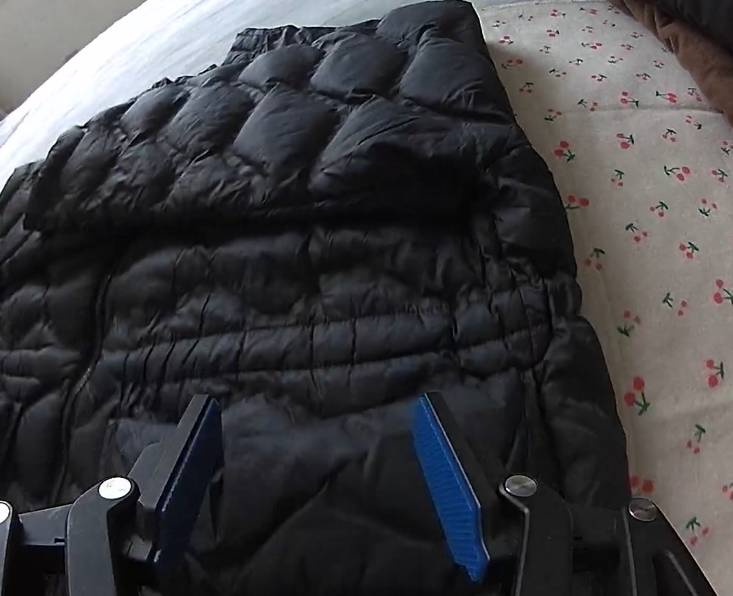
> Along the viewing direction, how far away is the surface at (329, 84) in centimeters?
Roughly 26.2 centimetres.
> Give the depth of the surface at (245, 302) relative to the camera. Give it in centimeters.
22.2 centimetres from the camera.
> Depth comparison between the surface at (662, 206) and the surface at (88, 305): which is farther?
Probably the surface at (88, 305).
> Estimate the distance between the camera and the surface at (242, 155). Give it in centimeters.
Somewhere near 25.0 centimetres.
> Which object has the greater depth, the surface at (525, 400) or the surface at (631, 54)?
The surface at (631, 54) is deeper.
> Kindly provide the distance between the surface at (525, 400) and the surface at (631, 54). Give it in centimeters.
Around 30.4 centimetres, point to point.
